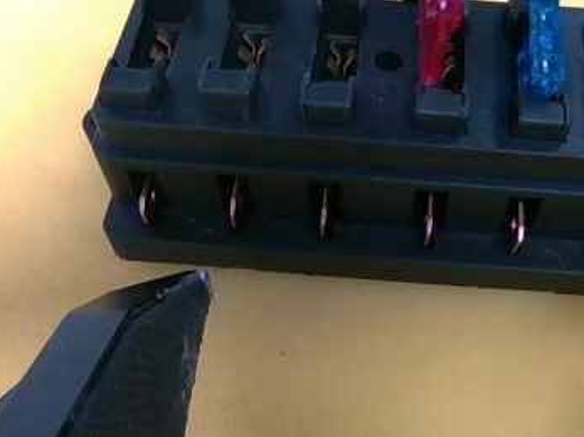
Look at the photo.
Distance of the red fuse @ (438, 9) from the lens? 9.8 cm
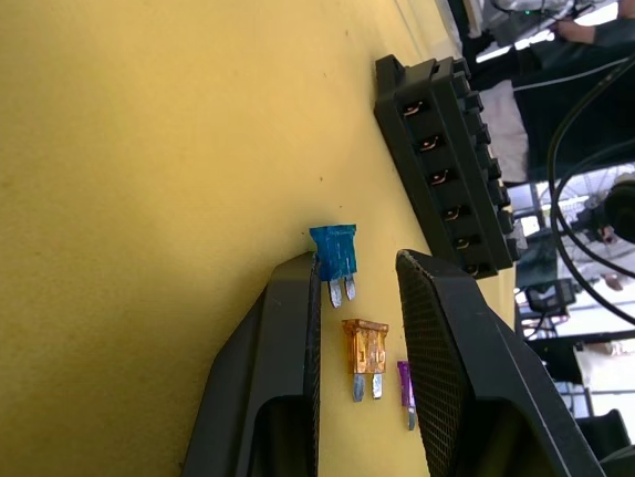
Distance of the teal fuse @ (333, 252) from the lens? 9.9 cm
